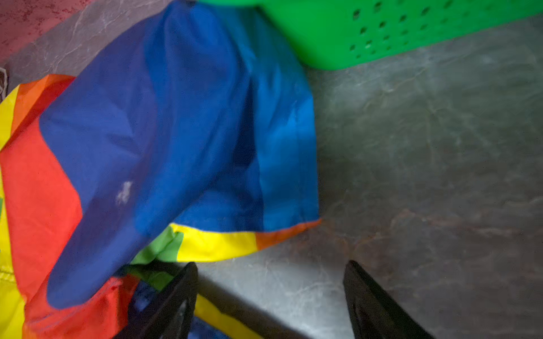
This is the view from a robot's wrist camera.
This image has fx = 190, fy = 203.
From the lens, the point at column 99, row 20 is about 26 cm away.
Relative to the camera, the point at column 429, row 236 sits at a depth of 10 cm.
The z-distance from the camera to the point at column 313, row 306 is 11 cm.
The scene depth at the point at column 120, row 315 is 13 cm.
From where the picture was taken, the point at column 404, row 69 is about 12 cm away.
Between the point at column 49, row 225 and the point at column 168, row 68, the greater distance from the camera belongs to the point at column 49, row 225.
